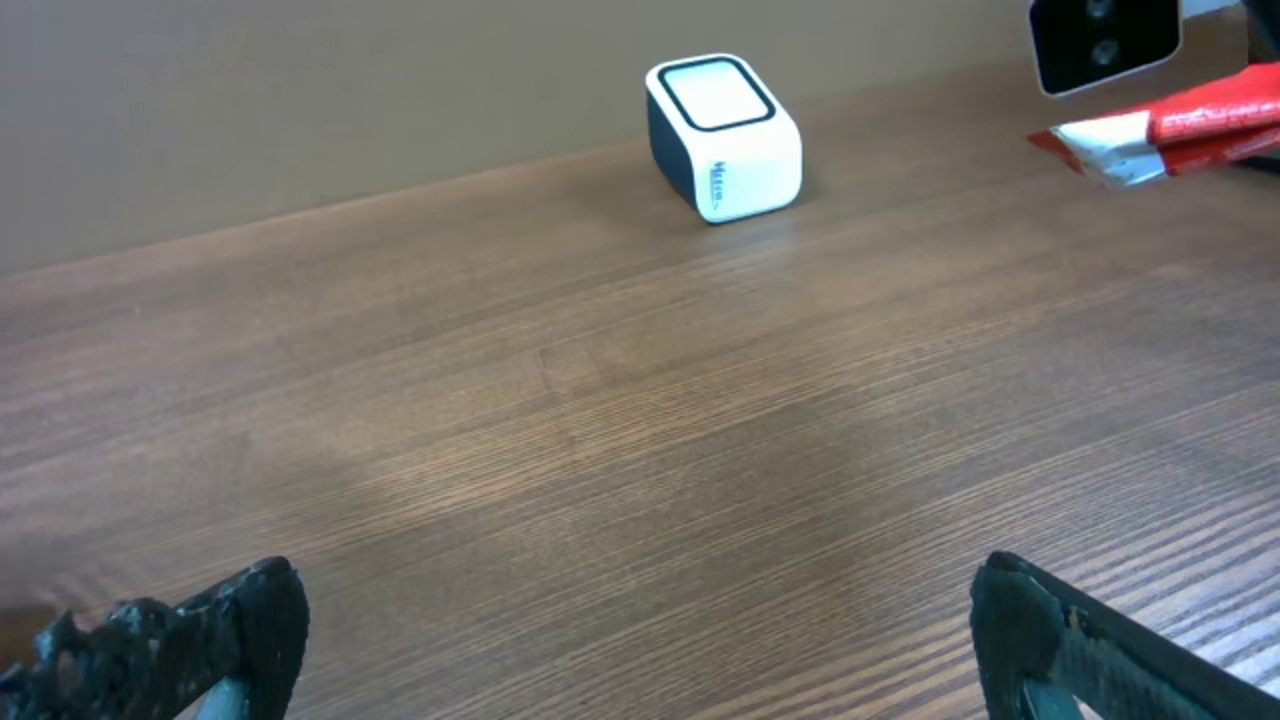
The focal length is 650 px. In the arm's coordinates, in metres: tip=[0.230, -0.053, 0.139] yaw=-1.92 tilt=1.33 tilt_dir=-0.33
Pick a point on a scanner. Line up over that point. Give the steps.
Scanner: at (721, 137)
Where the gripper would land: below the picture
Error right in the picture: about 0.051 m
Error up in the picture: about 0.409 m
Picture right, in the arm's axes = (cos(yaw), sin(yaw)) = (cos(-1.92), sin(-1.92)) = (-0.342, -0.940)
Picture up, in the arm's axes = (-sin(yaw), cos(yaw)) = (0.940, -0.342)
Move = error right * picture right + error up * picture up = 0.051 * (-0.342, -0.940) + 0.409 * (0.940, -0.342) = (0.367, -0.188) m
Target = tip + move = (0.230, -0.053) + (0.367, -0.188) = (0.597, -0.241) m
Length of the move = sqrt(0.367^2 + (-0.188)^2) = 0.412 m
Already lined up (within 0.02 m)? 0.412 >= 0.02, so no
